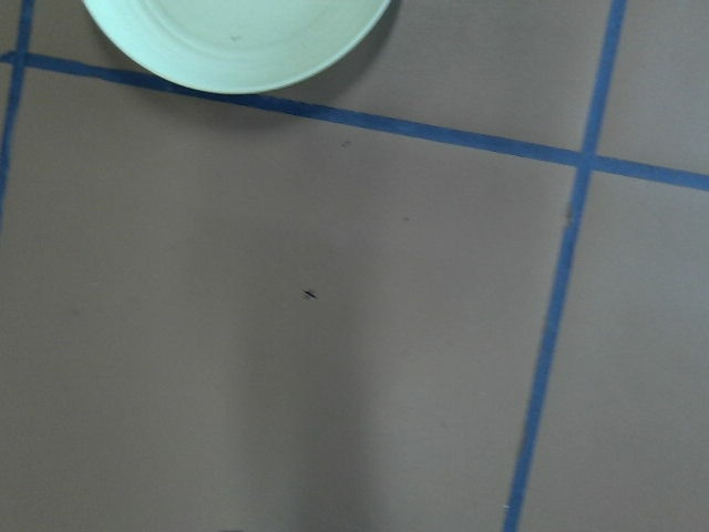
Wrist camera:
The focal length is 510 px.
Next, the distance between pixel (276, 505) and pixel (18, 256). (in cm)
Looks like 26.3 centimeters.
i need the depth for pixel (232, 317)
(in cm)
Somewhere near 36.6 centimeters.
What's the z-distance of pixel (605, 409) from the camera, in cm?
Estimated at 35.0 centimeters.
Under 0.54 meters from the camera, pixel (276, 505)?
yes
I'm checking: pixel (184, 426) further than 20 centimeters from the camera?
yes
